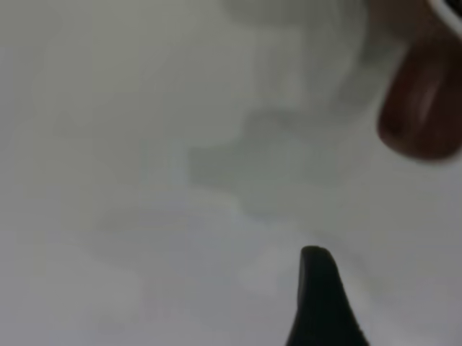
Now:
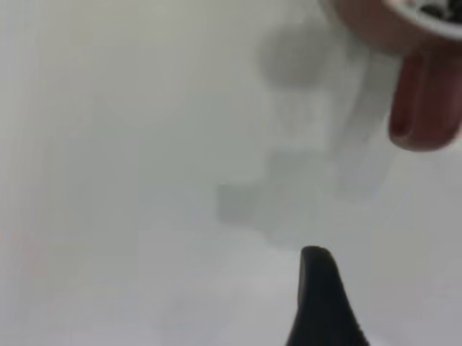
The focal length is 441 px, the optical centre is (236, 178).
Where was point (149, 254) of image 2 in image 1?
[188, 32]
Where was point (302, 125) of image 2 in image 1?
out of view
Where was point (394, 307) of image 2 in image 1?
out of view
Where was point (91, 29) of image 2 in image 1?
out of view
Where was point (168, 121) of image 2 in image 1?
out of view
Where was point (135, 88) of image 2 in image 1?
out of view
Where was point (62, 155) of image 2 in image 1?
out of view
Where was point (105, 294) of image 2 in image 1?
[120, 79]
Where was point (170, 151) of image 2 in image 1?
out of view
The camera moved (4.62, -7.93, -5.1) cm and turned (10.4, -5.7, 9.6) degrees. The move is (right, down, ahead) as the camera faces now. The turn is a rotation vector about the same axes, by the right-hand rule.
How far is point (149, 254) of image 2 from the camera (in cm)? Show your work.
In image 1: (188, 32)
Lens distortion: small
Without the rotation = (188, 32) rotated by (-10.4, 5.7, -9.6) degrees = (217, 123)
Shift in y = 123 - 254 = -131 px
Pixels from centre = 123 - 178 = -55 px
Depth = (focal length * move down - pixels from centre * move ahead) / shift = (441 * (-7.93) - (-55) * (-5.1)) / (-131) = (-3497.13 - 280.5) / (-131) = -3777.63 / (-131) = 28.8 cm
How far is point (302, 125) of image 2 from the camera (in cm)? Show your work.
In image 1: out of view, so can't triangulate
Depth by eye ~ 24.6 cm
